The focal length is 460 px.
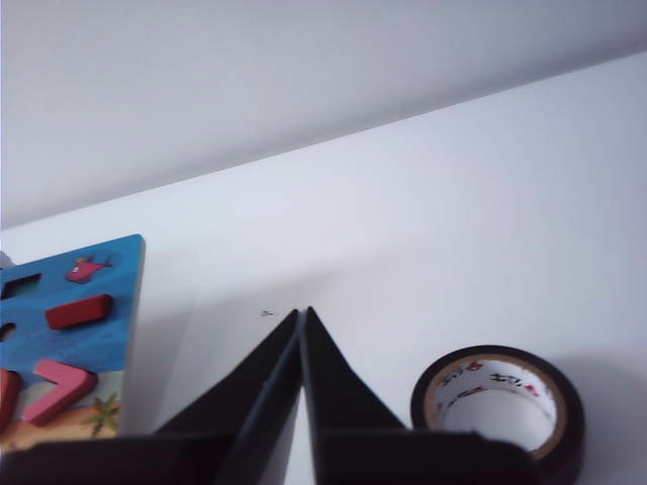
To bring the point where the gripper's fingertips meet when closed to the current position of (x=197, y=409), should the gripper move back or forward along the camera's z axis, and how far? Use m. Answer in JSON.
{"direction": "back", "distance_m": 0.023}

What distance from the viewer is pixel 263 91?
56.6 centimetres

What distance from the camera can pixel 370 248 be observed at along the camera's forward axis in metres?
0.342

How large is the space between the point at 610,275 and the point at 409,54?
0.390 meters

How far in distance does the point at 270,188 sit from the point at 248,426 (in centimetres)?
43.2

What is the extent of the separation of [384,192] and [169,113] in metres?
0.313

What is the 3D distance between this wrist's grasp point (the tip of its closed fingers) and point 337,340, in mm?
176

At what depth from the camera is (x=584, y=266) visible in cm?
26.8

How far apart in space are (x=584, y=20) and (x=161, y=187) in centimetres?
55.3

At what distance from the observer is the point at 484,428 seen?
0.660 feet

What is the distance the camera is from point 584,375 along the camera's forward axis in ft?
0.690

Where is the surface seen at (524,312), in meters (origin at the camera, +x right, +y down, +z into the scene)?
(0.106, 0.039, 0.251)

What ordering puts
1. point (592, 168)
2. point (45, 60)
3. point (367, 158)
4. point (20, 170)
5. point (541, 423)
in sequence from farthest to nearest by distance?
point (20, 170) > point (45, 60) > point (367, 158) > point (592, 168) > point (541, 423)

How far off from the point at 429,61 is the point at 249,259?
353 mm

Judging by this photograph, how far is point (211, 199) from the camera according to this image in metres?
0.510

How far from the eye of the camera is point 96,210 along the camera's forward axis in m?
0.580

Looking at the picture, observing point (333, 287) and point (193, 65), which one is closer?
point (333, 287)

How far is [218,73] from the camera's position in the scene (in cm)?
54.9

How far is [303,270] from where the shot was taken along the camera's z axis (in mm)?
341

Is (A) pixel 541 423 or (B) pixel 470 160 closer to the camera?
(A) pixel 541 423

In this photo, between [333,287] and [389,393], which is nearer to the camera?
[389,393]

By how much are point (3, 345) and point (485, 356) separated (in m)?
0.264

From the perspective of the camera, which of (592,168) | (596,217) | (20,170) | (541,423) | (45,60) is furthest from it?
(20,170)

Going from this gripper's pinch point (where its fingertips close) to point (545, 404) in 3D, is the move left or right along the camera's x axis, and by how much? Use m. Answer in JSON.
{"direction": "right", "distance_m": 0.100}

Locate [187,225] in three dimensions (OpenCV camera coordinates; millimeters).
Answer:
(-144, -15, 466)

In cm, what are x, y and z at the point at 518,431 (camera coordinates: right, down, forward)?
(8.0, 8.1, 19.6)

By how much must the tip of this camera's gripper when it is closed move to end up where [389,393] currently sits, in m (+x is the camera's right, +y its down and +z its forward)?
(0.039, 0.039, 0.134)
